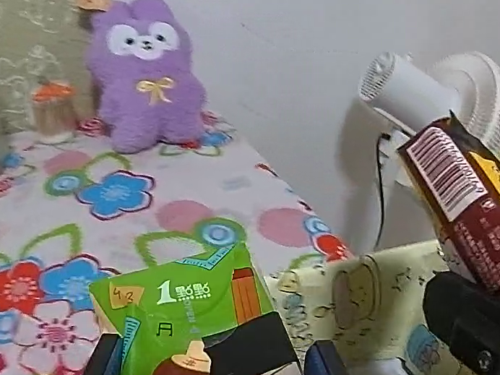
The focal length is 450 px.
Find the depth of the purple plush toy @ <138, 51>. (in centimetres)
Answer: around 51.0 centimetres
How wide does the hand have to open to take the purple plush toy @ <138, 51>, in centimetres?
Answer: around 12.0 centimetres
